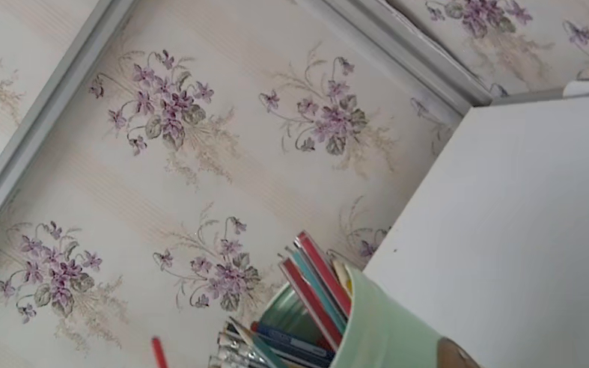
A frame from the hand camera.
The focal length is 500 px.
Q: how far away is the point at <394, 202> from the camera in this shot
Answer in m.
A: About 0.657 meters.
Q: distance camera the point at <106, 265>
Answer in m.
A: Somewhere near 0.563 meters.
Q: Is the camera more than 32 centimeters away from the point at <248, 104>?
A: Yep
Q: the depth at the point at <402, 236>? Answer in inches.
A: Its depth is about 22.6 inches.
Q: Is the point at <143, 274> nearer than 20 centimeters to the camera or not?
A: Nope
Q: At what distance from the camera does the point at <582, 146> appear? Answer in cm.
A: Roughly 45.1 centimeters.
